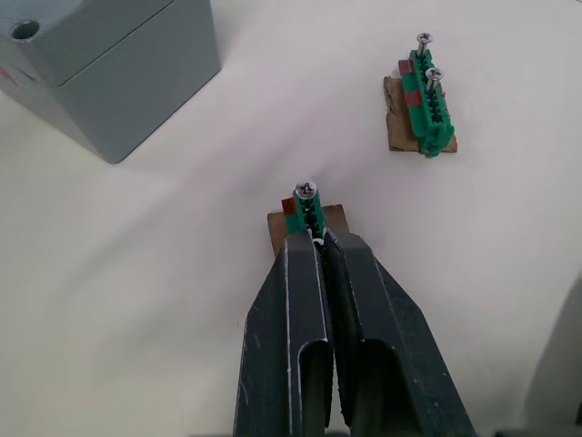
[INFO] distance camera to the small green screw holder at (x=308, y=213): 11 cm
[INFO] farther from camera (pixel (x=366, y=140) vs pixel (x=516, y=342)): pixel (x=366, y=140)
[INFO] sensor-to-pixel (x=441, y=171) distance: 14 cm
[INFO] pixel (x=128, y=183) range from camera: 14 cm
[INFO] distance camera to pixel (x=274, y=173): 14 cm
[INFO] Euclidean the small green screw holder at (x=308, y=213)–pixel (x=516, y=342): 8 cm
